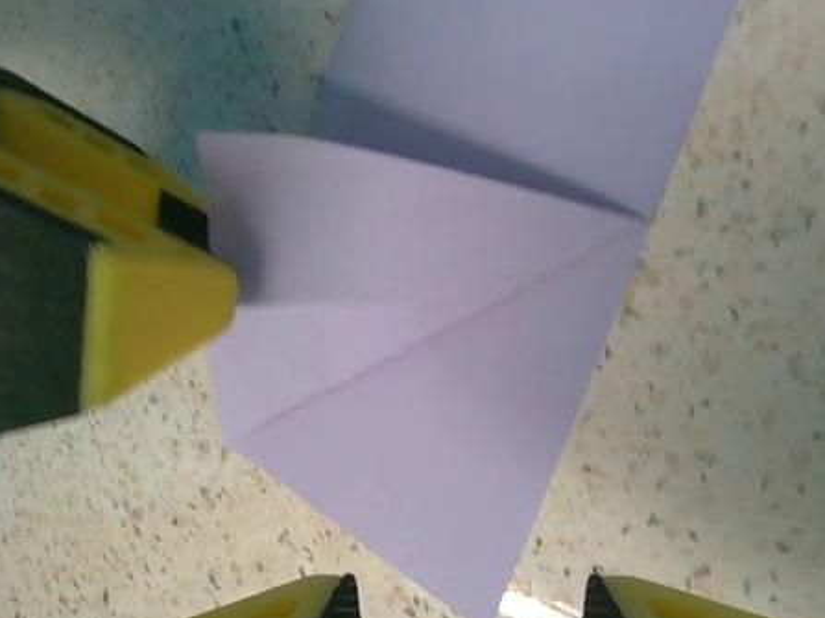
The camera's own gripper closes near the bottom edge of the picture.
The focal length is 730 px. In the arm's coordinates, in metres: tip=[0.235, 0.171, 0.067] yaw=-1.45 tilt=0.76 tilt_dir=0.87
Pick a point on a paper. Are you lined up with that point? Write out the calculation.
Paper: pixel (477, 355)
Going straight down, the gripper lands at: (636, 534)
Gap right in the image: about -0.037 m
Gap up in the image: about 0.037 m
Image right, in the arm's axes = (cos(yaw), sin(yaw)) = (cos(-1.45), sin(-1.45)) = (0.121, -0.993)
Image up, in the arm's axes = (-sin(yaw), cos(yaw)) = (0.993, 0.121)
Move = gap right * image right + gap up * image up = -0.037 * (0.121, -0.993) + 0.037 * (0.993, 0.121) = (0.032, 0.041) m
New position = tip + move = (0.235, 0.171) + (0.032, 0.041) = (0.267, 0.212) m
Length of the move = sqrt(0.032^2 + 0.041^2) = 0.052 m
Lined up (within 0.02 m)? 0.052 >= 0.02, so no
